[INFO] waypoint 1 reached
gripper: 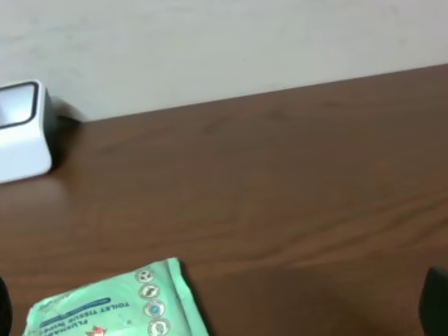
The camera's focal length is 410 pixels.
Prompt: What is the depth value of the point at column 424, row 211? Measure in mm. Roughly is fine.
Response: 350

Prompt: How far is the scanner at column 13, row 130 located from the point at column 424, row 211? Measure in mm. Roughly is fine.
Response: 434

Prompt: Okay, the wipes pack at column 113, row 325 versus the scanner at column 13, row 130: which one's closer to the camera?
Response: wipes pack

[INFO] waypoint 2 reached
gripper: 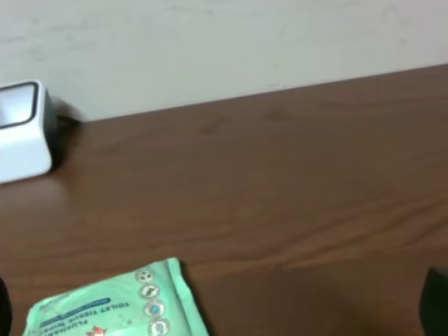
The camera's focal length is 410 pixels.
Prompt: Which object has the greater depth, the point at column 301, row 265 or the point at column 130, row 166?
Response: point at column 130, row 166

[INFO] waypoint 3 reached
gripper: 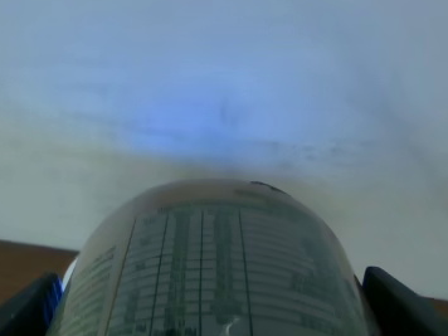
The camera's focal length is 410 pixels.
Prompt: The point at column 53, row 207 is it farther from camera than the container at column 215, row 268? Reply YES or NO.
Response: YES

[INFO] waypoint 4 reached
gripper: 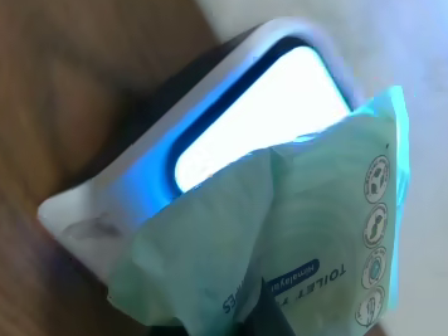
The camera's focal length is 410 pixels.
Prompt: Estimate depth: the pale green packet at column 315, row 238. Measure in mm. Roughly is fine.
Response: 97

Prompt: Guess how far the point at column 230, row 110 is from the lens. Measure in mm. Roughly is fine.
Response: 146

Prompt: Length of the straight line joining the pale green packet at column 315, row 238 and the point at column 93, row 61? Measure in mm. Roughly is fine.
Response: 143

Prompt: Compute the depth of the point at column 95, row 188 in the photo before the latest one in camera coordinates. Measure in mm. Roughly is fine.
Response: 244

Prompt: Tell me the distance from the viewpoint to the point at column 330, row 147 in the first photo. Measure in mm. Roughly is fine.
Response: 451

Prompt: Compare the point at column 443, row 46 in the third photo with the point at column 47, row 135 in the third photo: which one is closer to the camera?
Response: point at column 443, row 46 in the third photo

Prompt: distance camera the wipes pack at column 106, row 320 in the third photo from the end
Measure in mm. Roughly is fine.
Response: 264

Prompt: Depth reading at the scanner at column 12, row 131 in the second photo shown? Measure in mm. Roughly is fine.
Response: 459

